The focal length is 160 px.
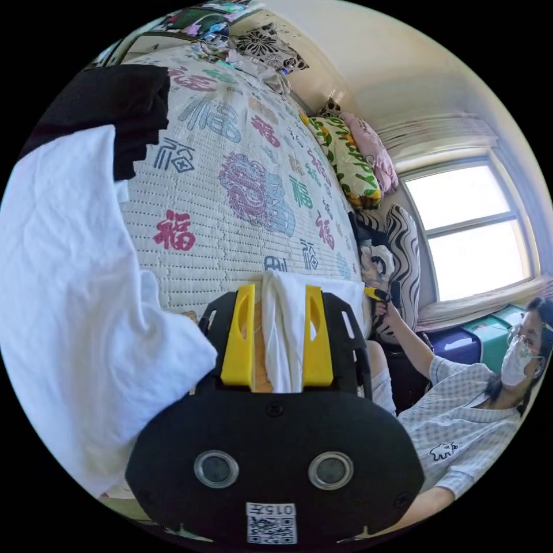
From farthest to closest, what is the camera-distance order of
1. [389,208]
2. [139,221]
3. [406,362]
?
[389,208] → [406,362] → [139,221]

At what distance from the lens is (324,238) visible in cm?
46.0

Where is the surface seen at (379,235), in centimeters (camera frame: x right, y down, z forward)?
(68.7, -31.9, 95.8)

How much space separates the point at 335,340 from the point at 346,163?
1337 millimetres

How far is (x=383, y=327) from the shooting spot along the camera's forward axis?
2.570ft

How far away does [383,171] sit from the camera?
98.4cm

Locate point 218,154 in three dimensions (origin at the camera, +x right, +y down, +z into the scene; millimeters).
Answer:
(-104, -219, 212)

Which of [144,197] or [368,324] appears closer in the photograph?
[144,197]

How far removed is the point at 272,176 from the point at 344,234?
0.465 m

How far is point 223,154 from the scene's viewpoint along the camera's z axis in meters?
0.221

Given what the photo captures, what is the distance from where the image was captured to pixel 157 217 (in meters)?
0.140

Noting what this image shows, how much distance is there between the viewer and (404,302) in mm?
783

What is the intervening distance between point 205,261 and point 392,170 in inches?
64.77

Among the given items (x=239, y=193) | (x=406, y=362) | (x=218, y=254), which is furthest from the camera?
(x=406, y=362)

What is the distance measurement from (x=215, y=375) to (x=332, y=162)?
1.389 meters

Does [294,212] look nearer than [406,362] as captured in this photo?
Yes

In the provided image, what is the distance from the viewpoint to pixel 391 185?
3.710ft

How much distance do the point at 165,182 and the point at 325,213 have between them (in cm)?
48.5

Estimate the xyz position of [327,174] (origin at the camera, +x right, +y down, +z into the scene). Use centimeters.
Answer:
(27.0, -60.3, 76.1)

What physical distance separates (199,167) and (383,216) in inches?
59.17

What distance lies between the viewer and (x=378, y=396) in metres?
0.473

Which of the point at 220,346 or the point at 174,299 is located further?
the point at 174,299

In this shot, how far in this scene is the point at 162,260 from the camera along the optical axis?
14.2cm
